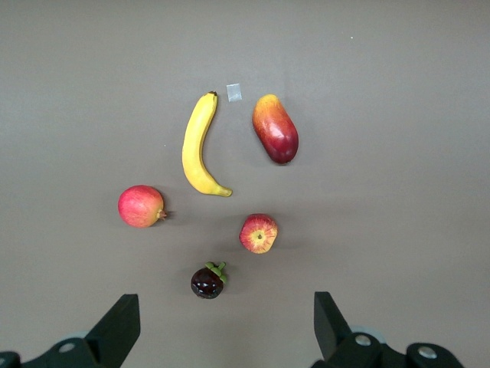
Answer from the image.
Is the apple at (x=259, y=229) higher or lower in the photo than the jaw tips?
In the photo, the apple at (x=259, y=229) appears higher than the jaw tips.

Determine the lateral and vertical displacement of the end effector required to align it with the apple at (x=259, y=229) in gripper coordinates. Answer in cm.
Aligning the claw with the apple at (x=259, y=229) in gripper coordinates takes 3.0 cm to the right and 4.2 cm down.

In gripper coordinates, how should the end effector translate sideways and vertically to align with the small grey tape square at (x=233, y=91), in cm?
Shift 1.5 cm to the left and 20.3 cm up.

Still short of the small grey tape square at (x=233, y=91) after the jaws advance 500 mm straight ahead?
No.

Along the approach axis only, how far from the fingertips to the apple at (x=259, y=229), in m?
The apple at (x=259, y=229): 0.349 m.

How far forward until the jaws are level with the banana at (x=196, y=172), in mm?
About 375 mm, forward only.

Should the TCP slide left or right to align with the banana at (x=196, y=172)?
Left, no doubt.

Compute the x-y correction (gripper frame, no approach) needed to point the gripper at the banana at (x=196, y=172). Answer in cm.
The sideways and vertical offset from the gripper's axis to the banana at (x=196, y=172) is 8.2 cm to the left and 5.5 cm up.

